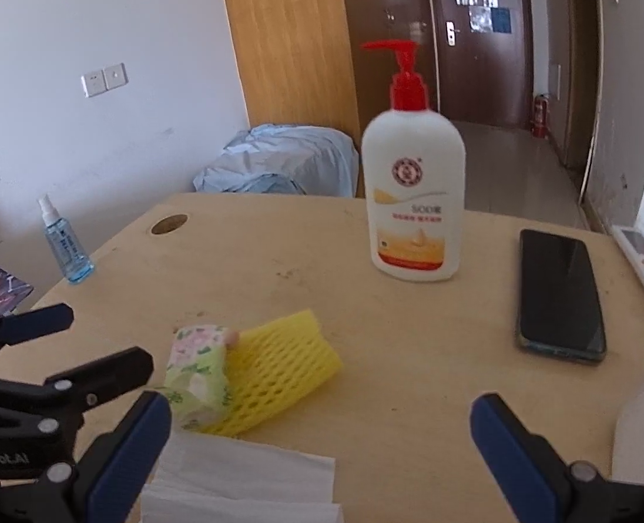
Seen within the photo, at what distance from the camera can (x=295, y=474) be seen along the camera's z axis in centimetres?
18.0

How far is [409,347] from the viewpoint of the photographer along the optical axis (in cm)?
25.2

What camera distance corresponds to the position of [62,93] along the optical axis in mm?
834

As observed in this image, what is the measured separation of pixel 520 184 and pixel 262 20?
188.7 centimetres

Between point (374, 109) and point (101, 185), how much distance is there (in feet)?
4.24

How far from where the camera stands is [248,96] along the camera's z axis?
1.65m

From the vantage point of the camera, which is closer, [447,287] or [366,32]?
[447,287]

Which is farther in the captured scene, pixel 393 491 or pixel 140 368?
pixel 393 491

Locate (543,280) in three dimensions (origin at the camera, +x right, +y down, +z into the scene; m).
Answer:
(0.192, 0.013, 0.270)

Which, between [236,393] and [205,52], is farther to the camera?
[205,52]

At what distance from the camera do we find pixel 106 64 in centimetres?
95.1

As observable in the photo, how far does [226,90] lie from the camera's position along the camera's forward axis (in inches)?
60.53

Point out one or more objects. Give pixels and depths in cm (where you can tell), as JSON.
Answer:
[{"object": "blue spray bottle", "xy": [64, 243], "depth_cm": 37.9}, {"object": "white pump bottle", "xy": [412, 191], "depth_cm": 26.0}, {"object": "folded white paper towel", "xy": [239, 508], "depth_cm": 15.9}, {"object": "black phone", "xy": [560, 294], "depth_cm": 25.2}, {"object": "green flowered tissue pack", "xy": [198, 375], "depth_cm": 20.1}, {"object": "yellow foam net sleeve", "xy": [281, 371]}]

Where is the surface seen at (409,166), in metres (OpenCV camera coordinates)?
(0.063, -0.069, 0.250)

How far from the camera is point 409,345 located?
253 mm

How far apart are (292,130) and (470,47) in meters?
2.72

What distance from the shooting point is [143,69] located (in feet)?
3.60

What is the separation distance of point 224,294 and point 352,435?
0.19 meters
